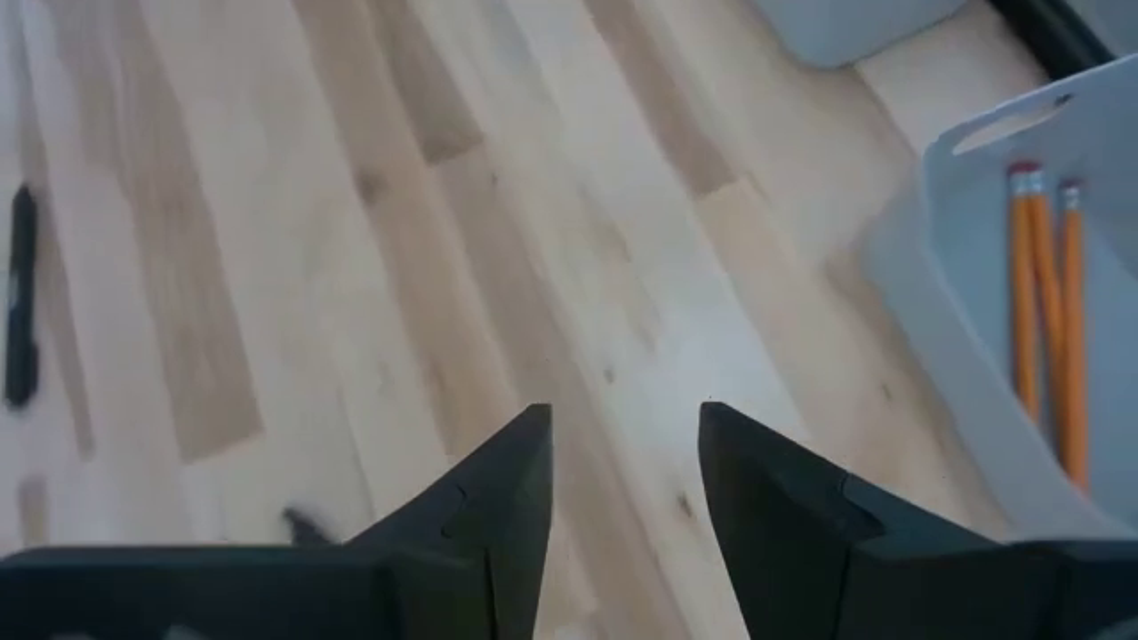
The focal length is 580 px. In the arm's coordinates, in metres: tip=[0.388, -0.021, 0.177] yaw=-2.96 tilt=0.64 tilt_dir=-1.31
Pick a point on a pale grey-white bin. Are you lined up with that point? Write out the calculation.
Pale grey-white bin: pixel (1073, 139)
Where the gripper would land if it went straight down: (616, 464)
Gap right in the image ≈ 0.231 m
Gap up in the image ≈ 0.159 m
Image right, in the arm's axes = (cos(yaw), sin(yaw)) = (cos(-2.96), sin(-2.96)) = (-0.984, -0.181)
Image up, in the arm's axes = (-sin(yaw), cos(yaw)) = (0.181, -0.984)
Move = gap right × image right + gap up × image up = 0.231 × (-0.984, -0.181) + 0.159 × (0.181, -0.984) = (-0.199, -0.198) m
Goal = tip + move = (0.388, -0.021) + (-0.199, -0.198) = (0.189, -0.219) m
Length of the move = √((-0.199)² + (-0.198)²) = 0.281 m
Lined up (within 0.02 m)? 0.281 ≥ 0.02, so no
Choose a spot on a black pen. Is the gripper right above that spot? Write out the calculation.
Black pen: pixel (22, 358)
Where the gripper would land if it went straight down: (616, 464)
Gap right in the image ≈ -0.331 m
Gap up in the image ≈ 0.056 m
Image right, in the arm's axes = (cos(yaw), sin(yaw)) = (cos(-2.96), sin(-2.96)) = (-0.984, -0.181)
Image up, in the arm's axes = (-sin(yaw), cos(yaw)) = (0.181, -0.984)
Move = gap right × image right + gap up × image up = -0.331 × (-0.984, -0.181) + 0.056 × (0.181, -0.984) = (0.336, 0.005) m
Goal = tip + move = (0.388, -0.021) + (0.336, 0.005) = (0.724, -0.016) m
Length of the move = √(0.336² + 0.005²) = 0.336 m
Lined up (within 0.02 m)? 0.336 ≥ 0.02, so no
